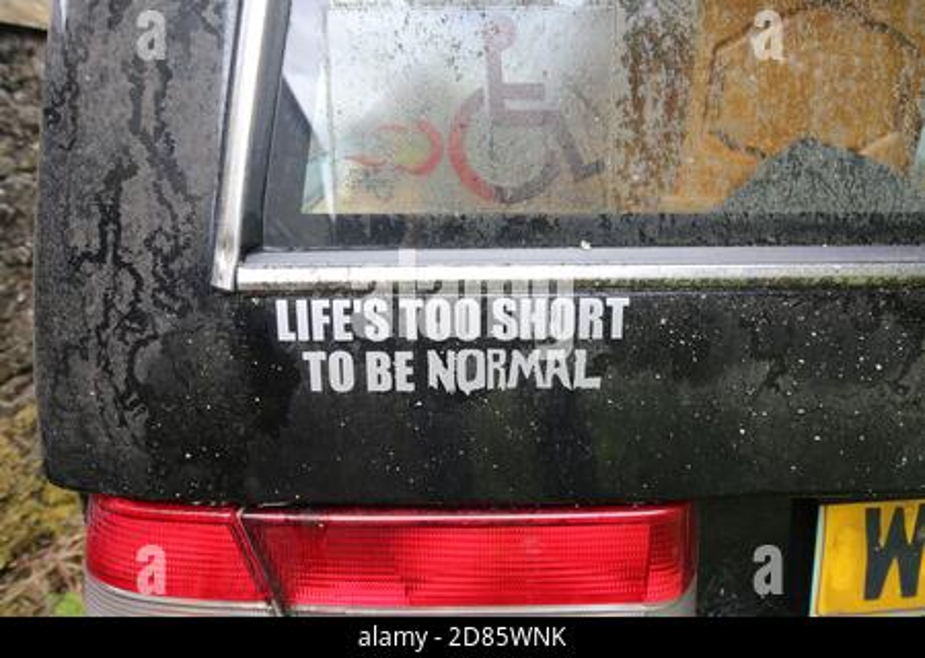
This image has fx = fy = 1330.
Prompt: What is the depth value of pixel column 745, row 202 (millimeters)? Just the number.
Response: 1105

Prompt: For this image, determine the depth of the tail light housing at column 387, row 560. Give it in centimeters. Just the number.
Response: 110.5

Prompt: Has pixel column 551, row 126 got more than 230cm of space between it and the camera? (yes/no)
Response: No

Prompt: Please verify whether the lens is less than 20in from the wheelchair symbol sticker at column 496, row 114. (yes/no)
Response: No

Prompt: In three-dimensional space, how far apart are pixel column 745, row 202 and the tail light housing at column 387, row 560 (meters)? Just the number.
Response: 0.421

